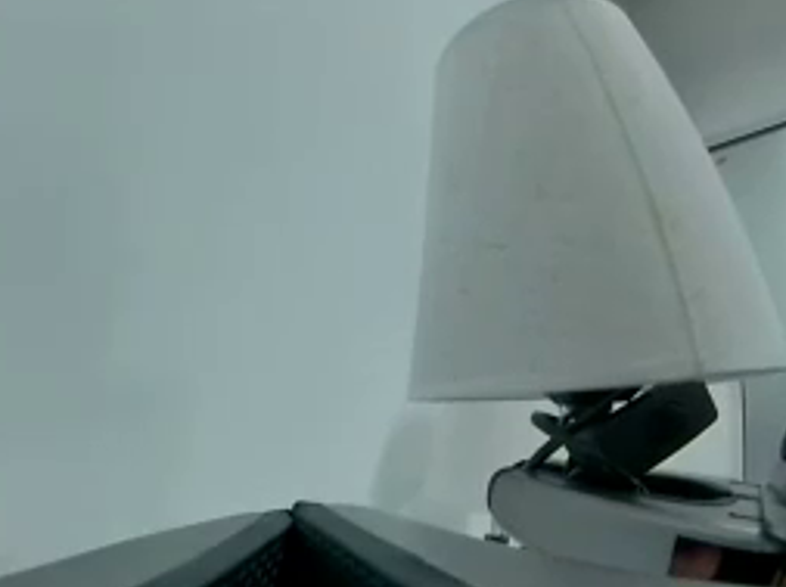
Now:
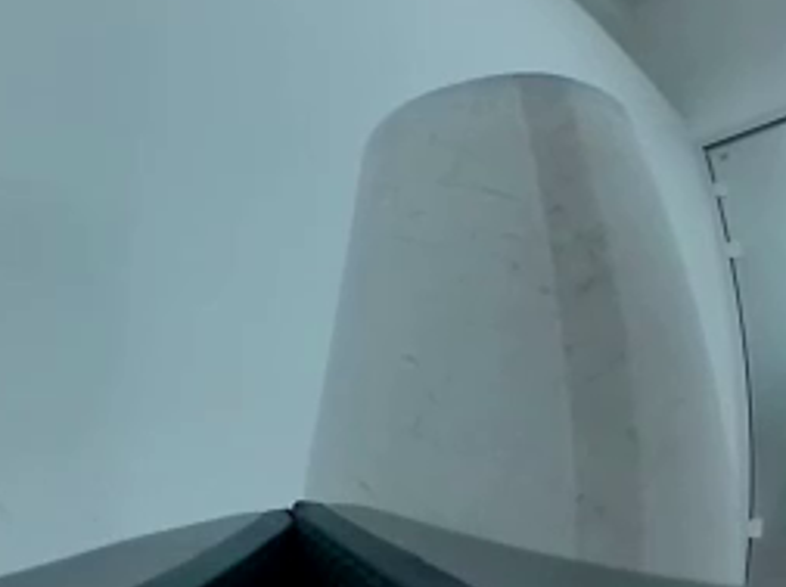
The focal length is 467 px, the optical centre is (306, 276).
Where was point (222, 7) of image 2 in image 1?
[221, 9]
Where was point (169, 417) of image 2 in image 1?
[167, 460]
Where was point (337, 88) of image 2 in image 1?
[343, 97]
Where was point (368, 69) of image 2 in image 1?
[375, 76]
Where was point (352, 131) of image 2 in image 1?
[359, 144]
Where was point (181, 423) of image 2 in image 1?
[180, 466]
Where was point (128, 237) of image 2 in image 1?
[121, 266]
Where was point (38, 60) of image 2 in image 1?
[21, 68]
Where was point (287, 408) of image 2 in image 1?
[291, 444]
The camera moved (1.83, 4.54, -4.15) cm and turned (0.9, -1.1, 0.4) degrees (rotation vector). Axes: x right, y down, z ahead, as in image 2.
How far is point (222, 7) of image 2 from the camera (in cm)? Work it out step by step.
Same point in image 1: (221, 9)
Lens distortion: too large to triangulate
Depth ≈ 68.7 cm
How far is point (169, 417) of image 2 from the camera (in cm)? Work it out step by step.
Same point in image 1: (167, 460)
Lens distortion: too large to triangulate
Depth ≈ 52.7 cm
